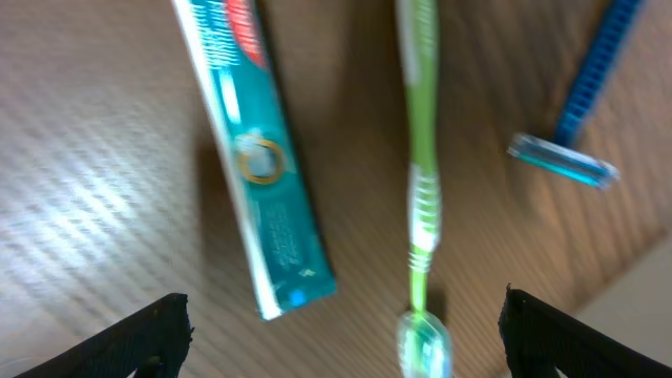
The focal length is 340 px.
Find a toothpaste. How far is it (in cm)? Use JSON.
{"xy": [290, 272], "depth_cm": 13.5}
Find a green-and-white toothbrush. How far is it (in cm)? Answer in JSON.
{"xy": [425, 348], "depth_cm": 15.2}
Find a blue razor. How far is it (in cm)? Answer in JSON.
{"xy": [553, 156], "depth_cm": 15.4}
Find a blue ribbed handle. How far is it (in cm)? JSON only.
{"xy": [620, 16], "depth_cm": 15.2}
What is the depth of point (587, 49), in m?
0.160
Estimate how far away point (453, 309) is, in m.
0.175
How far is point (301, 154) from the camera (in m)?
0.135
